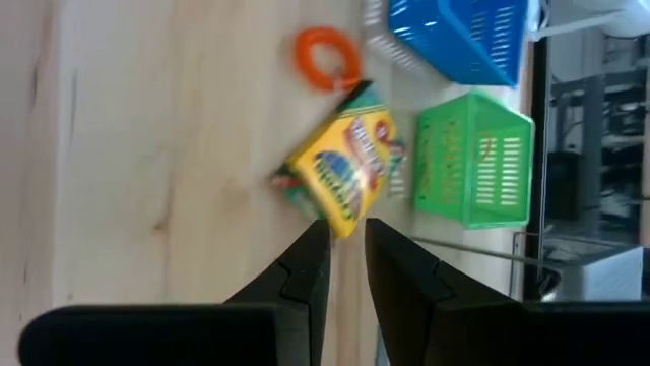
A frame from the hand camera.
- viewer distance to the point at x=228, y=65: 18 cm
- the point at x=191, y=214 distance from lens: 17 cm
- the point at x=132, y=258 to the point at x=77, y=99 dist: 7 cm
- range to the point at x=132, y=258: 15 cm
